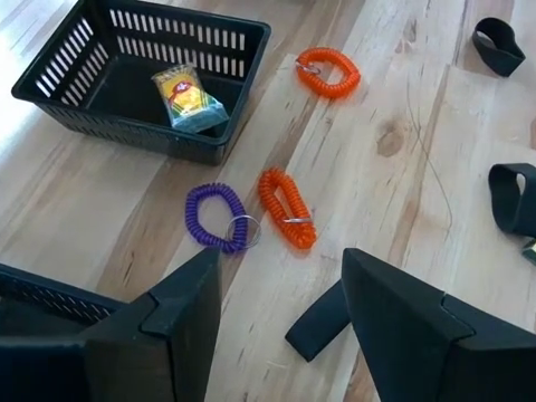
> If you average the pixel positions of the purple coil at x=203, y=191 and the orange coil at x=297, y=230, is the result to the right or left of the orange coil at x=297, y=230?
Left
> To get the purple coil at x=203, y=191 sliding away from the orange coil at x=297, y=230, which side of it do I hit, right or left, camera view?
Right
